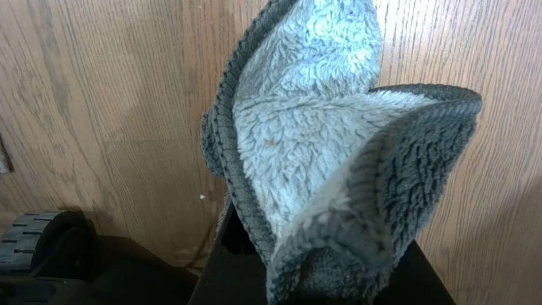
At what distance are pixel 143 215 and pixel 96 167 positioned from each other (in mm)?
101

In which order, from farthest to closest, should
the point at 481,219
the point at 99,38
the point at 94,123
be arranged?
the point at 481,219 → the point at 94,123 → the point at 99,38

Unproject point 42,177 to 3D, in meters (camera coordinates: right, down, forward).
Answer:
(-0.342, 0.038, 0.496)

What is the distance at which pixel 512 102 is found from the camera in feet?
1.445

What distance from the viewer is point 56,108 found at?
457 millimetres

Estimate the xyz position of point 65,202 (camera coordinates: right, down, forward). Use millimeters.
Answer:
(-319, 78, 511)

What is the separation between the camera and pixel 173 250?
0.540m

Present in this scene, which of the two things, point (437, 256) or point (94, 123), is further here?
point (437, 256)

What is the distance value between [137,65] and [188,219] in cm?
23.9

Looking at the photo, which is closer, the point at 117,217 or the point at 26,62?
the point at 26,62

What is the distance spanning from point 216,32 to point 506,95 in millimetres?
396

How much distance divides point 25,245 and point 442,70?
0.574 meters

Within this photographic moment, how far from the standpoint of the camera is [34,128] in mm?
467

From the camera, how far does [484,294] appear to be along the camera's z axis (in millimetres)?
566

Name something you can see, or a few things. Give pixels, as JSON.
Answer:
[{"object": "cloth", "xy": [317, 148]}]

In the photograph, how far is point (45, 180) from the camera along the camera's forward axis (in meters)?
0.498

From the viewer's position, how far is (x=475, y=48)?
0.416 m

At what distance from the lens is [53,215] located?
1.476 feet
